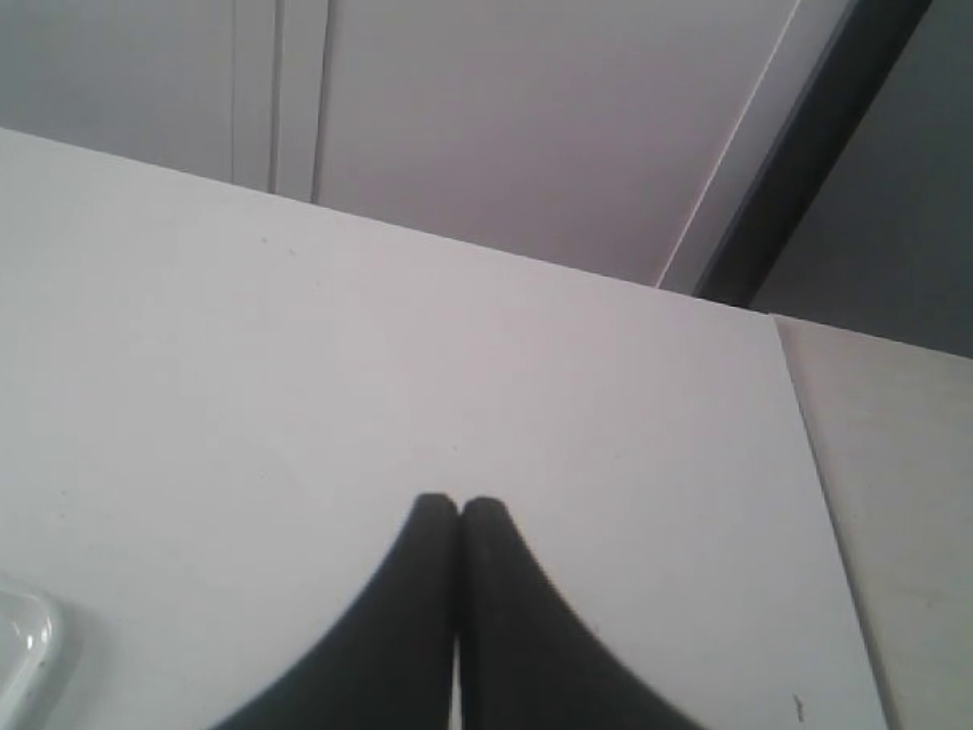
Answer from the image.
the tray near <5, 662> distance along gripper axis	8 inches
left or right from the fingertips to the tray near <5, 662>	left
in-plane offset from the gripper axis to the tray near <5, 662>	left 8 inches; down 8 inches
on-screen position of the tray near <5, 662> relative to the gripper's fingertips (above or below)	below
